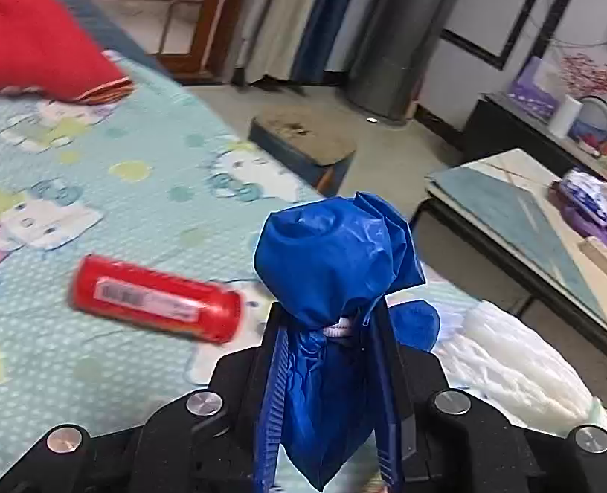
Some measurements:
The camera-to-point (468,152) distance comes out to 200.8 cm.
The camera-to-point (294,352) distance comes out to 10.9 cm.
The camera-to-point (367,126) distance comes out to 227.2 cm.
